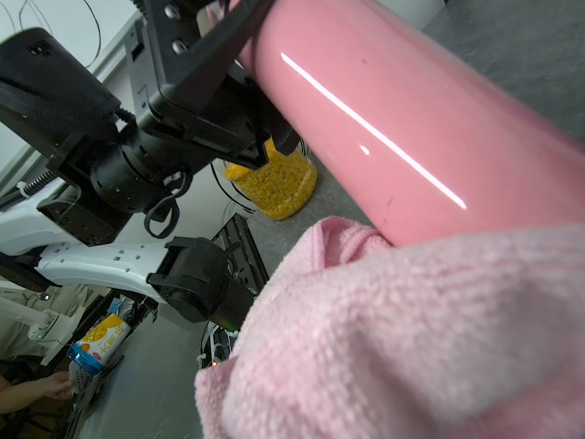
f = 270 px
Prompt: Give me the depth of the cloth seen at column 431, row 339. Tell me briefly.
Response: Looks like 4.9 centimetres.

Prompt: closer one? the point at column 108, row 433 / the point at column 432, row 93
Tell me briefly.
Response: Looks like the point at column 432, row 93.

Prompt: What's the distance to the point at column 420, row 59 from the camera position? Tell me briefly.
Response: Around 9.3 centimetres.

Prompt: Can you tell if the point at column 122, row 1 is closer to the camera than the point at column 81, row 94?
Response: no

